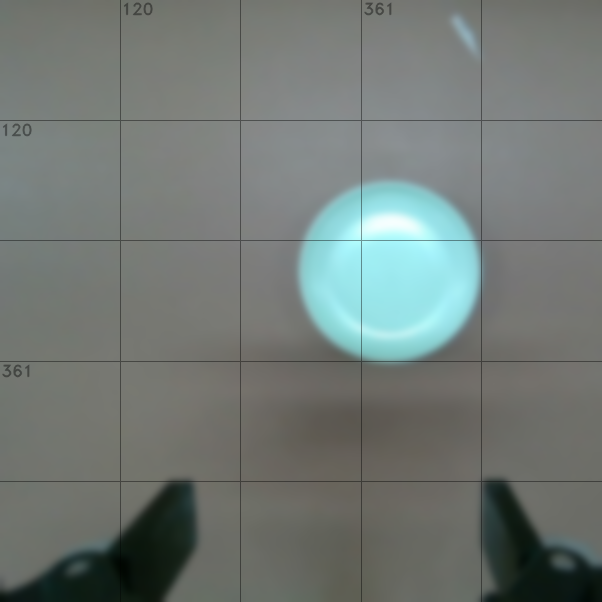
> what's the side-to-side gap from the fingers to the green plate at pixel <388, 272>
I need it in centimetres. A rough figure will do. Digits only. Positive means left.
-3
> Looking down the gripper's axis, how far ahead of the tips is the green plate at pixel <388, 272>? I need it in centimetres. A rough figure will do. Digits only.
40
